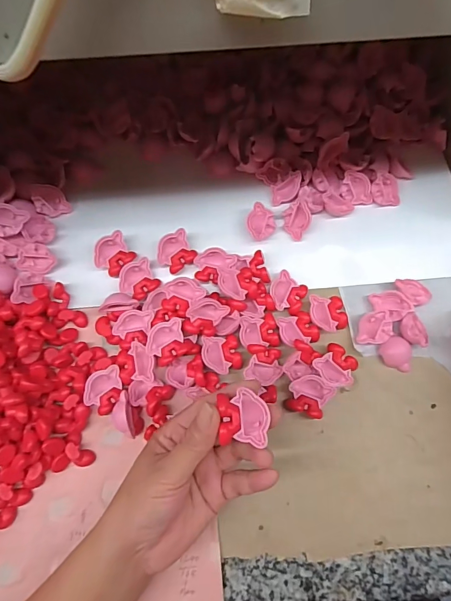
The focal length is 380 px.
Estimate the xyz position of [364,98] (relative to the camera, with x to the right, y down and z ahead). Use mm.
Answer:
(137, -200, 374)

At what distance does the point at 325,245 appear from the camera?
14.83 inches

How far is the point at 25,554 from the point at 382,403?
1.040ft

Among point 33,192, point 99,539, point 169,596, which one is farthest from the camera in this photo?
point 33,192

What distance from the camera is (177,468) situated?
240 mm

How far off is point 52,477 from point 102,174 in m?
0.292

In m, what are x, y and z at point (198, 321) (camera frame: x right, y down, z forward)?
(-0.023, 0.019, 0.331)

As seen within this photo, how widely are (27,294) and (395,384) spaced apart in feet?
1.128

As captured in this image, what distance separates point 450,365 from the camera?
352mm

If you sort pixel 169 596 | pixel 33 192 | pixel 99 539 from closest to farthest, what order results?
pixel 99 539 → pixel 169 596 → pixel 33 192

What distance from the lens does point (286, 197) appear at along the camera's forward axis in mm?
380

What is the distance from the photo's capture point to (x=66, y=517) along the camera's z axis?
305mm

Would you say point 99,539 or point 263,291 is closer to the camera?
point 99,539

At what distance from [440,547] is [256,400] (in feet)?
0.677

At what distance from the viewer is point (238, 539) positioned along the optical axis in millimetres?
301

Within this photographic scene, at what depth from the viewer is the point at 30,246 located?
349 mm

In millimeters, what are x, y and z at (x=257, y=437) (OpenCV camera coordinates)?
(21, 88, 245)

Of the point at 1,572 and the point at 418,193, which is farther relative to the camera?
the point at 418,193

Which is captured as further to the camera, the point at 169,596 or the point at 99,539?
the point at 169,596

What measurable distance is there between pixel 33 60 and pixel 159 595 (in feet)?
1.164

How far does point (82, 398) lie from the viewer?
0.325 metres

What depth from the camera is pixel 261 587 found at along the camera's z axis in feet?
0.960

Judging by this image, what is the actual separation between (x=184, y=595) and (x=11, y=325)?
0.260 meters
